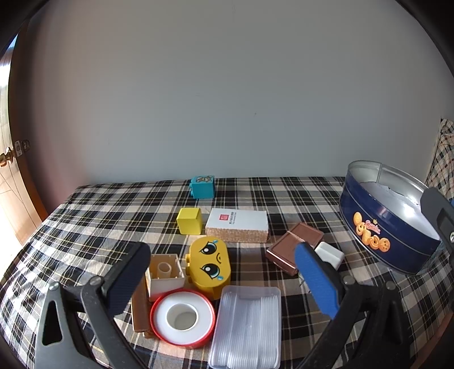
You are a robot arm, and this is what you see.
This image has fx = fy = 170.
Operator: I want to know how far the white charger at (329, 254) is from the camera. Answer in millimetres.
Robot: 154 millimetres
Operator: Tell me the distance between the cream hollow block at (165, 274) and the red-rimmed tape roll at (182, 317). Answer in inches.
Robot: 1.9 inches
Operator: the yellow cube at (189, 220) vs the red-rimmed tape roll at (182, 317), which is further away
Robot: the yellow cube
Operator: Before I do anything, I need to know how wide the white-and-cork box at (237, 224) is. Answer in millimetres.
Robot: 43 millimetres
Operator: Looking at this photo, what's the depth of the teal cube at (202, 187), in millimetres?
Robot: 297 millimetres
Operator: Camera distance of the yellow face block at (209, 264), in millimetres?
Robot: 151 millimetres
